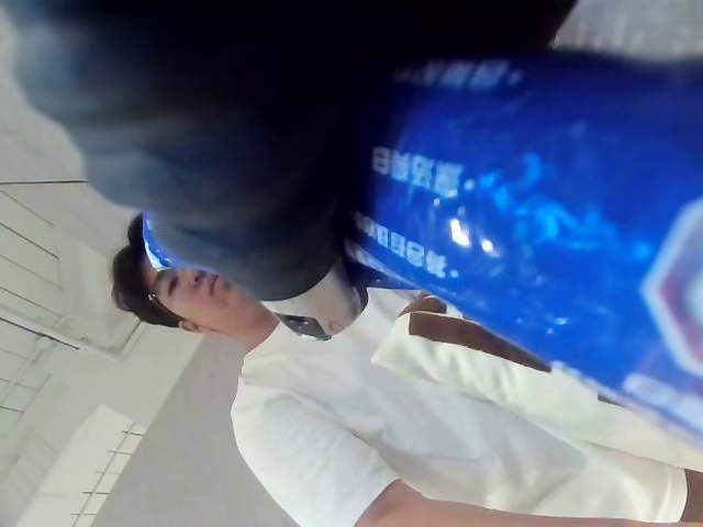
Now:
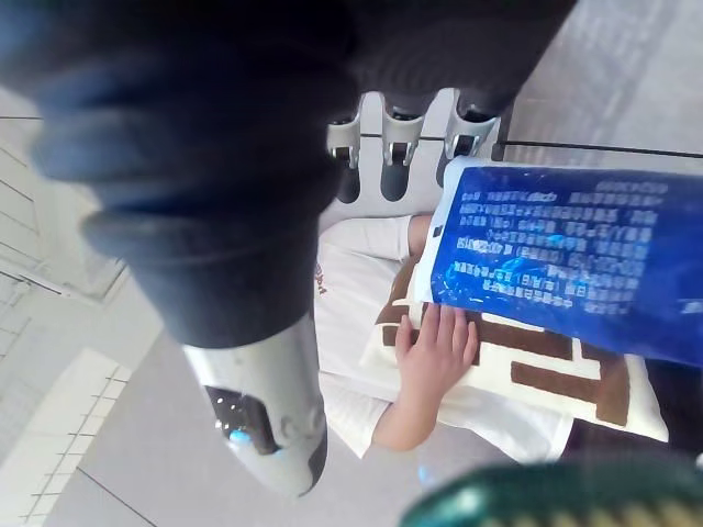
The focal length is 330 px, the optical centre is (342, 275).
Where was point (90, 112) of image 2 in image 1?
on the gripper
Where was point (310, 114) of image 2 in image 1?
on the gripper
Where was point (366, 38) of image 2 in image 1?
on the gripper
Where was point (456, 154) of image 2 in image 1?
moved
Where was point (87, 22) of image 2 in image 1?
on the gripper
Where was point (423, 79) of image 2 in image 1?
on the gripper
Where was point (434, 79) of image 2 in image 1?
on the gripper
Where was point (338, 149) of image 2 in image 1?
hidden
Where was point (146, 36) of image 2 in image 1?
on the gripper
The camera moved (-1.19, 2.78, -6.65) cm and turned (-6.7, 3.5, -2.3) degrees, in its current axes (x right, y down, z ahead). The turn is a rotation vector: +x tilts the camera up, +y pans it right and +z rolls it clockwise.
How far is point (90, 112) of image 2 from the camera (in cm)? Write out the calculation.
Match in image 1: it moves with the camera, so can't triangulate
Depth by eye ≈ 4.4 cm
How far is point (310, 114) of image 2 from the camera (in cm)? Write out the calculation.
Match in image 1: it moves with the camera, so can't triangulate
Depth by eye ≈ 5.5 cm
